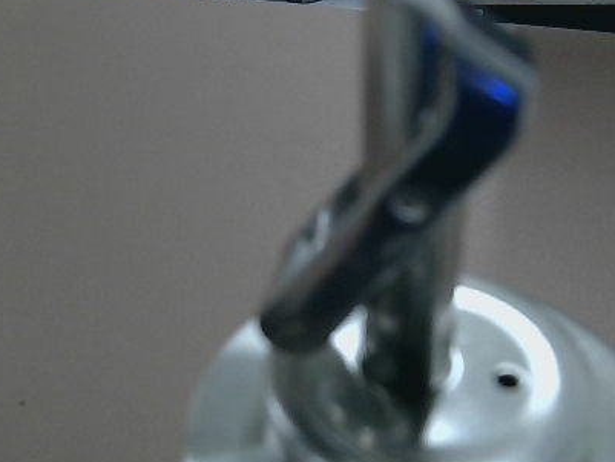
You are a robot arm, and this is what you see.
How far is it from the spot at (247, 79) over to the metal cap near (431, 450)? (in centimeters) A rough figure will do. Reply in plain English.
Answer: About 35 cm apart.
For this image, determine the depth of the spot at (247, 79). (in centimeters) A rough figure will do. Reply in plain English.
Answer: About 45 cm from the camera.
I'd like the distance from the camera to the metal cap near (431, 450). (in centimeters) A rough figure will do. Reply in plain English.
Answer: Roughly 14 cm.
